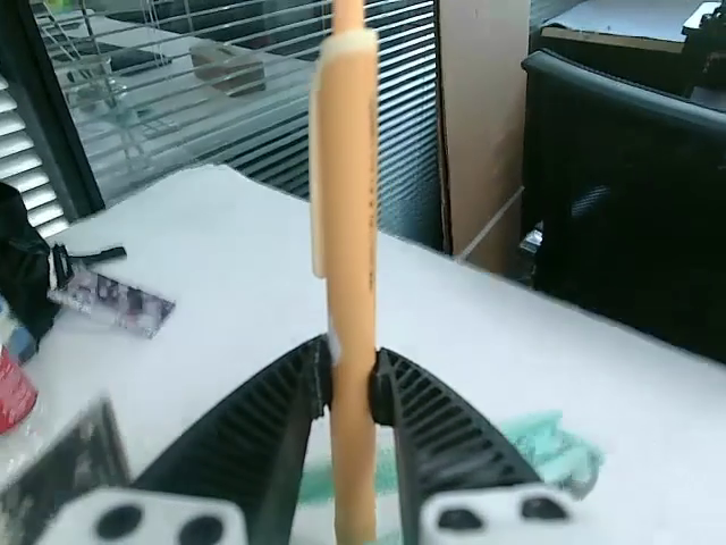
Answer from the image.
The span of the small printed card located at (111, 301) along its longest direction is 9.8 centimeters.
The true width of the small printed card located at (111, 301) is 4.3 centimeters.
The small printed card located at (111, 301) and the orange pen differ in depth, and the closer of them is the orange pen.
